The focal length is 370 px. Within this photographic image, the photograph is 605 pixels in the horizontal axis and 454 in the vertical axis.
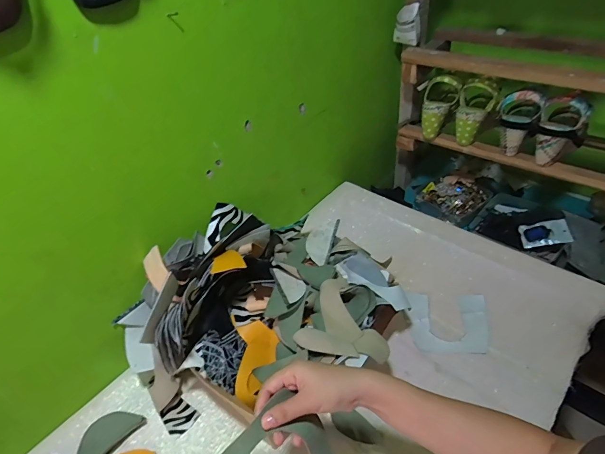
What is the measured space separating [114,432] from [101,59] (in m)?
0.561

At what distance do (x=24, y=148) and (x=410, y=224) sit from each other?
0.718m

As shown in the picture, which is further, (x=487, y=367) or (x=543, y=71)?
(x=543, y=71)

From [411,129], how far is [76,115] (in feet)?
2.530

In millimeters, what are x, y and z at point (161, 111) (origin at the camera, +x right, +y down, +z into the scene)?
(-210, -172, 553)

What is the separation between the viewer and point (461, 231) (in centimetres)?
81.0

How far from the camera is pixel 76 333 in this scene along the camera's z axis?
0.573m

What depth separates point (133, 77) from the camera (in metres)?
0.499

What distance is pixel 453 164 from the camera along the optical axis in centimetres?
122.6

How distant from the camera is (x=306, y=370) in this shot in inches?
15.90

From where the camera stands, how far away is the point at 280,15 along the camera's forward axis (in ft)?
2.179

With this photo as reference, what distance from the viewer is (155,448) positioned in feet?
1.912

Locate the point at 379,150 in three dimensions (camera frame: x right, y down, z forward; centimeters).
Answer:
(22.1, -22.0, 108.0)

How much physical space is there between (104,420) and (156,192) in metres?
0.385

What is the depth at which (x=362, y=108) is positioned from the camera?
3.102 feet

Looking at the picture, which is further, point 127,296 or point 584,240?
point 584,240

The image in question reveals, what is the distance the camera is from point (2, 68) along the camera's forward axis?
39.1cm

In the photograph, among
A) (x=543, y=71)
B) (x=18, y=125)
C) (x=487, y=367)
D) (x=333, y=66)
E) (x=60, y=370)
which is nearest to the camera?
(x=18, y=125)

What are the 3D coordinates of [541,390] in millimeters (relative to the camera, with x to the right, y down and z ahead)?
(365, 250, 581)

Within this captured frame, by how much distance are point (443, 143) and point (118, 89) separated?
73.2 cm

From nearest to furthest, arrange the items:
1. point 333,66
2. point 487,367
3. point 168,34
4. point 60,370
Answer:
point 168,34 < point 60,370 < point 487,367 < point 333,66

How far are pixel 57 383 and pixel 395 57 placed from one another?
38.21 inches
